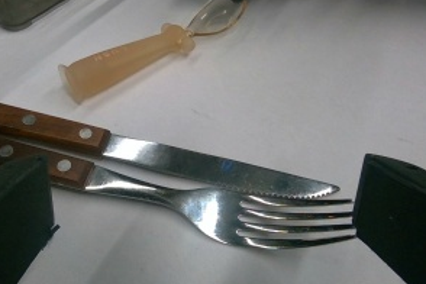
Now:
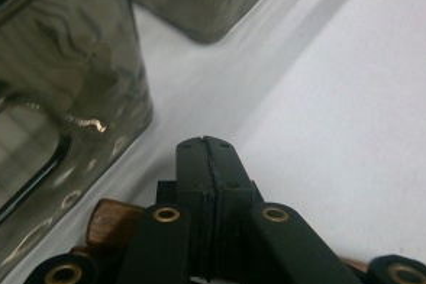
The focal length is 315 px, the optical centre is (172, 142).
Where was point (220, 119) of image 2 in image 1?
[13, 69]
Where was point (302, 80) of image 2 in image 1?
[74, 47]
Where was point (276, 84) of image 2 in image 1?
[56, 50]
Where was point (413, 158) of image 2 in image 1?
[134, 81]
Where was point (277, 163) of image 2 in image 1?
[46, 88]
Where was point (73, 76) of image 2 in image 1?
out of view
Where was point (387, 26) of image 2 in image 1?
[135, 20]
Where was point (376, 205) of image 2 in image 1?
[104, 105]
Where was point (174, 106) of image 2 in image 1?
out of view
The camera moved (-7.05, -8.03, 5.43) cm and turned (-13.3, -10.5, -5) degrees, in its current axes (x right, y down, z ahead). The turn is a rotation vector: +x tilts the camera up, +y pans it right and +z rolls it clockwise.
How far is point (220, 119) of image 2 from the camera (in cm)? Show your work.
Same point in image 1: (13, 69)
Lens distortion: small
With the camera's turn undone = (13, 69) rotated by (13.3, 10.5, 5) degrees = (80, -17)
Disparity in x = 80 - 220 = -140 px
Pixels from centre = 80 - 172 = -92 px
Depth = (focal length × move right - pixels from centre × move ahead) / disparity = (315 × (-7.05) - (-92) × 5.43) / (-140) = (-2220.75 - (-499.56)) / (-140) = -1721.19 / (-140) = 12.3 cm
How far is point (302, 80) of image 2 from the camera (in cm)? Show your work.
Same point in image 1: (74, 47)
Lens distortion: small
With the camera's turn undone = (74, 47) rotated by (13.3, 10.5, 5) degrees = (140, -41)
Disparity in x = 140 - 302 = -162 px
Pixels from centre = 140 - 172 = -32 px
Depth = (focal length × move right - pixels from centre × move ahead) / disparity = (315 × (-7.05) - (-32) × 5.43) / (-162) = (-2220.75 - (-173.76)) / (-162) = -2046.99 / (-162) = 12.6 cm
